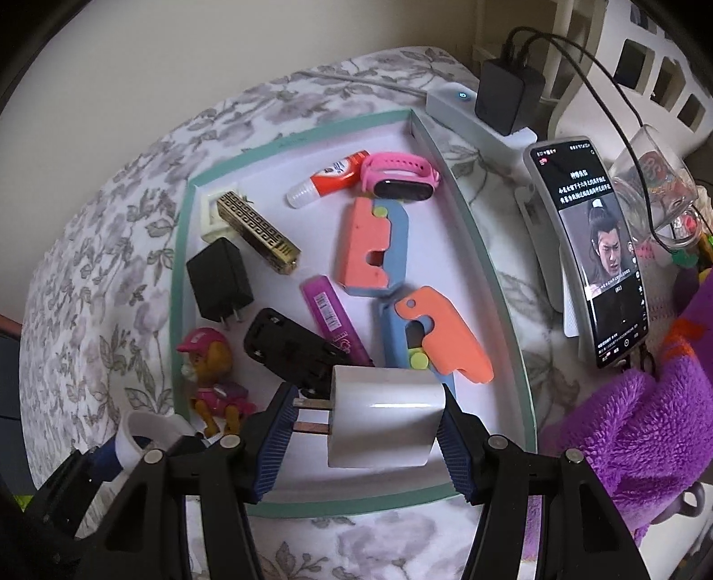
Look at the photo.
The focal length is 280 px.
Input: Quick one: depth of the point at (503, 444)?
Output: Roughly 6.7 centimetres.
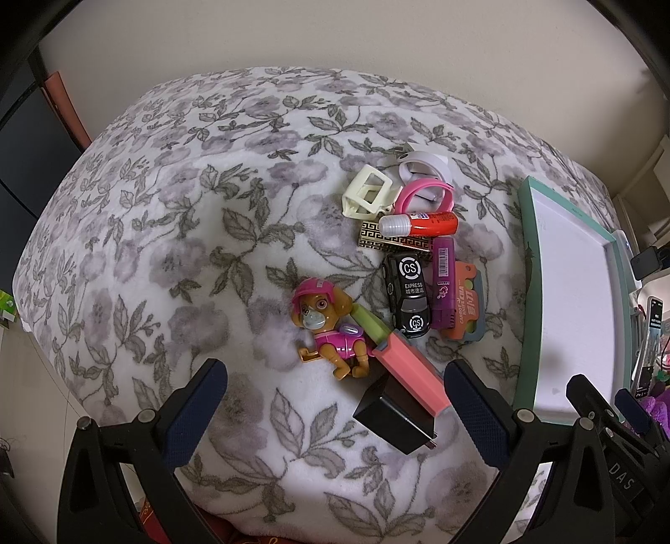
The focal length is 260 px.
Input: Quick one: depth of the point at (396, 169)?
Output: Roughly 27.1 centimetres.
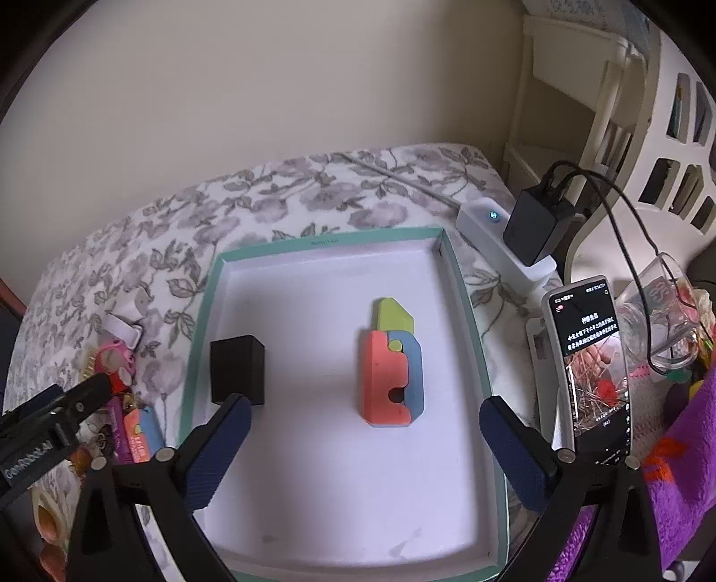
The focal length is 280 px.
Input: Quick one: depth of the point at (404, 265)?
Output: Roughly 25.9 centimetres.
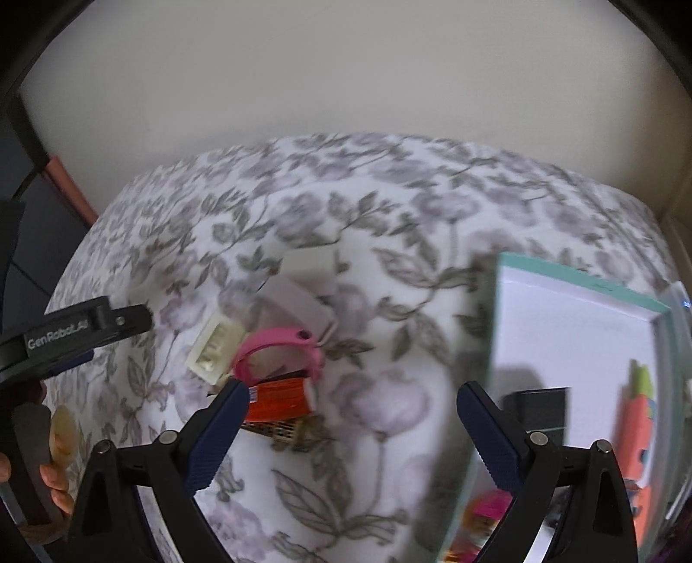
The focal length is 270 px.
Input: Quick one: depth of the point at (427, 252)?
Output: Roughly 22.1 centimetres.
